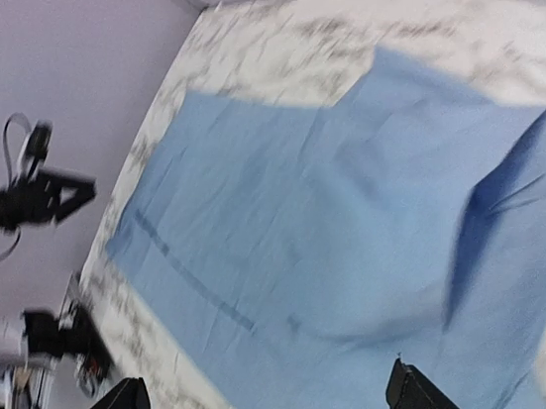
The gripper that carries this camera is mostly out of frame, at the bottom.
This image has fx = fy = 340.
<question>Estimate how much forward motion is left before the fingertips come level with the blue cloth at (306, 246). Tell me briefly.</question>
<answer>Around 0.239 meters forward.</answer>
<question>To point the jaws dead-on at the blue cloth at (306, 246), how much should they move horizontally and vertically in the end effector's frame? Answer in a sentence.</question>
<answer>You'd move 0.050 meters to the right and 0.083 meters down.</answer>
